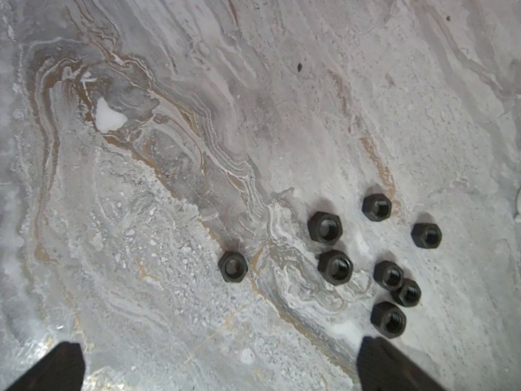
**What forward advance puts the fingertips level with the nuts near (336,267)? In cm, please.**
10.3 cm

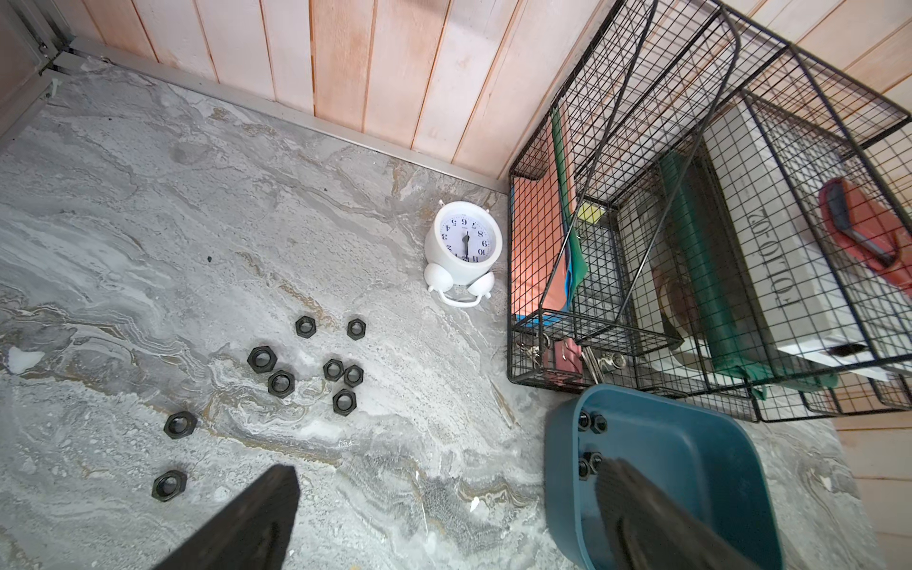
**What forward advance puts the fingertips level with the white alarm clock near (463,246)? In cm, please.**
29.4 cm

